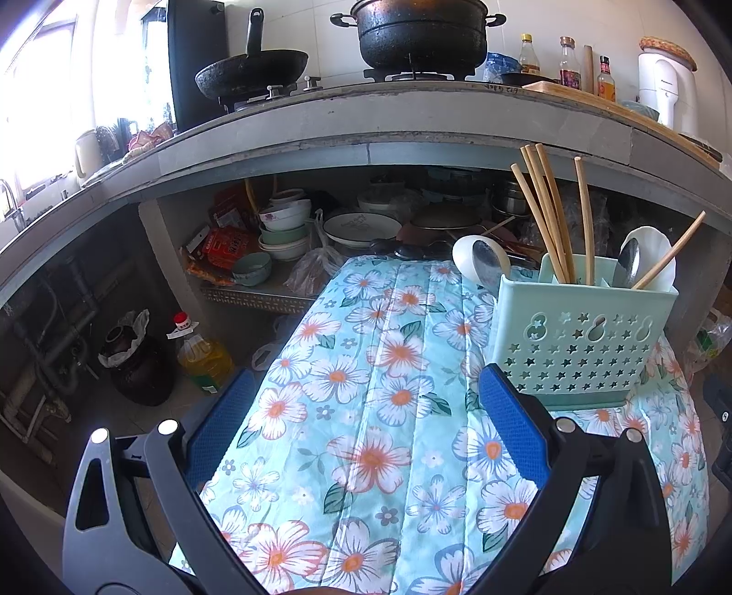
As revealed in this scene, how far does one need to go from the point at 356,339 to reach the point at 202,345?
0.607 meters

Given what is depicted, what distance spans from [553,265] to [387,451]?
0.217m

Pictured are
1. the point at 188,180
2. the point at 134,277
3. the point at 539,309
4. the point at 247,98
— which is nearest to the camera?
the point at 539,309

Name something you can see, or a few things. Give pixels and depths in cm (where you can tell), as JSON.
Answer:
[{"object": "black pot", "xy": [421, 36]}, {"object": "concrete counter", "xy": [366, 133], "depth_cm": 30.9}, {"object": "mint-green utensil holder", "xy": [581, 338], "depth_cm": 17.7}, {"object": "floral cloth", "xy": [366, 412], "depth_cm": 24.8}, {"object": "oil bottle", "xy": [201, 352], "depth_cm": 69.1}]

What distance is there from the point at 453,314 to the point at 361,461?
0.696 ft

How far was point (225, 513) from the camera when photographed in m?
0.162

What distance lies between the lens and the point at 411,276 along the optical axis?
1.392 feet

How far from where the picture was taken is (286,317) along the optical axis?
1.053m

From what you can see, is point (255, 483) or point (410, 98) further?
point (410, 98)

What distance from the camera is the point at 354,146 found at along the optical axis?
0.363 m

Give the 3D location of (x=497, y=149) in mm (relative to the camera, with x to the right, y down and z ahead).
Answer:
(172, -188, 310)

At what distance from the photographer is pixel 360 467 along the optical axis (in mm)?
203

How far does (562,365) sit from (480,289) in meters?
0.197

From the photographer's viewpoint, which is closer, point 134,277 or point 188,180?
point 188,180

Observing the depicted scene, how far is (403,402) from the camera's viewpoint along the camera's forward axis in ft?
0.833

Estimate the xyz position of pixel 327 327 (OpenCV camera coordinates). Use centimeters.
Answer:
(-5.0, 4.5, 34.7)

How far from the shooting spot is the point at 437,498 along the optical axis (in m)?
0.178

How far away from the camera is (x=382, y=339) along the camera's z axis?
1.062 feet
